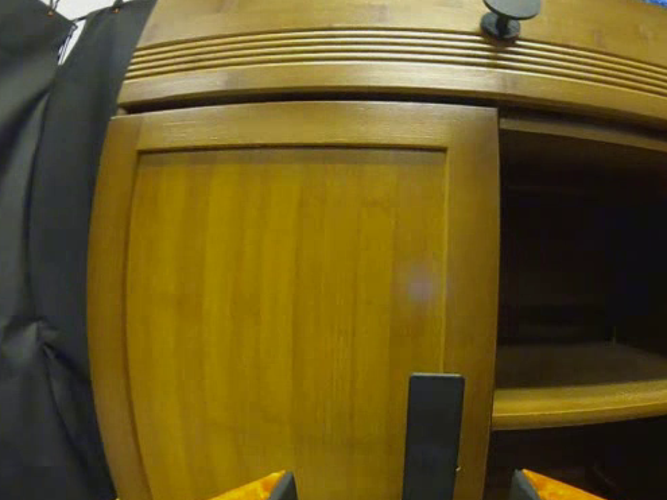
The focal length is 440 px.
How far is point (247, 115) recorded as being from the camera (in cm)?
26.8

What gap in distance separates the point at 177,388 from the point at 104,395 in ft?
0.21

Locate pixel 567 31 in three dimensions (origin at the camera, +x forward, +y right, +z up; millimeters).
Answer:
(250, 166, 192)

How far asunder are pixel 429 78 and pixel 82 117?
1002 millimetres

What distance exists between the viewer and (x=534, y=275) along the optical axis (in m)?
0.63

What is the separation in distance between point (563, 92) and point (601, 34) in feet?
0.27

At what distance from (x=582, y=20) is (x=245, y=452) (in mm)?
436

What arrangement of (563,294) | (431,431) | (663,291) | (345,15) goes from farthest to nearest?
(563,294) > (663,291) > (345,15) > (431,431)

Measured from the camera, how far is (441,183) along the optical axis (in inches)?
9.95

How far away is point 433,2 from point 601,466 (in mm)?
744

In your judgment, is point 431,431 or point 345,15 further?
point 345,15

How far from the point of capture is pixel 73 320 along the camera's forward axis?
882 mm

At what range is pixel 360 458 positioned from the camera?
0.811 feet

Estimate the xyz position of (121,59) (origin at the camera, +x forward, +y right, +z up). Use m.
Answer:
(0.924, -0.571, 0.553)

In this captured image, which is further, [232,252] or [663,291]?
[663,291]

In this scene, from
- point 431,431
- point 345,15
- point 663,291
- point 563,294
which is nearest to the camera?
point 431,431

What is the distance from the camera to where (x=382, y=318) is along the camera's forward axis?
251mm

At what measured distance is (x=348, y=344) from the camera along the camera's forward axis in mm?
253

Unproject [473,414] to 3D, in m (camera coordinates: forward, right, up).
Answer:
(0.234, 0.082, -0.114)

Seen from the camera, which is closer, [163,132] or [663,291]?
[163,132]

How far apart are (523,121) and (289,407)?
0.26 m

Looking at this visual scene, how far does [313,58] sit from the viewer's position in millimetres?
270

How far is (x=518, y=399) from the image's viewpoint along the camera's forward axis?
0.896 ft
